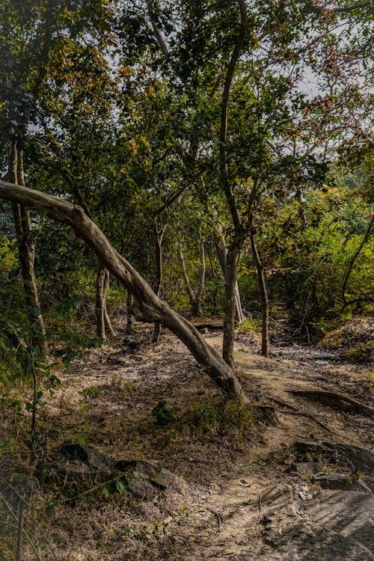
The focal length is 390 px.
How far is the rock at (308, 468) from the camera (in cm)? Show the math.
Endpoints: (291, 468), (322, 468)
Real size ≈ 34.7 cm
Size in pixels = 322 - 291 = 31 px
Distance from the camera = focal length · real size / size in pixels = 390 · 34.7 / 31 = 436.5 cm
